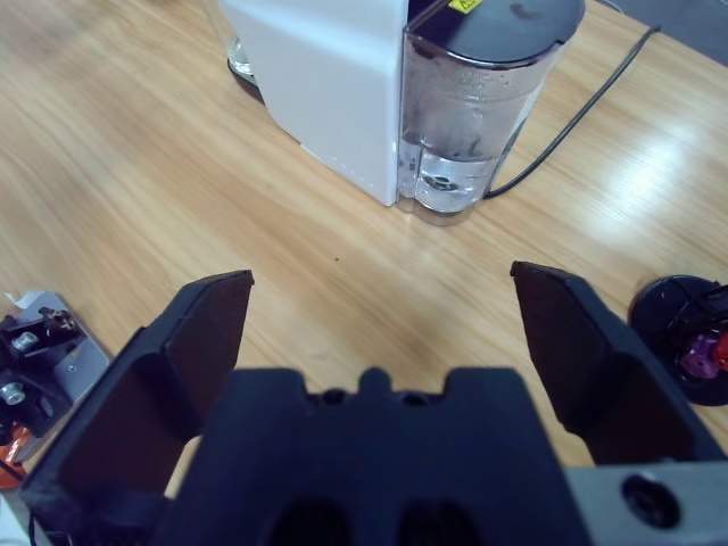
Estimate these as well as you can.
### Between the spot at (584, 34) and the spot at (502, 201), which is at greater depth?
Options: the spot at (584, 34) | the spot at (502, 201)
the spot at (584, 34)

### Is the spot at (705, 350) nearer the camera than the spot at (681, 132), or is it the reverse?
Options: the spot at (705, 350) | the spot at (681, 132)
the spot at (705, 350)

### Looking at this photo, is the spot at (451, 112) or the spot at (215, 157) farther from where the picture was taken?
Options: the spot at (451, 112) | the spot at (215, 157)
the spot at (215, 157)

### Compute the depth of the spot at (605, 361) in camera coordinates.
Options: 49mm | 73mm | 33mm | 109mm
73mm

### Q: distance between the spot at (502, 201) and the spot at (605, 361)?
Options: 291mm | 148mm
291mm

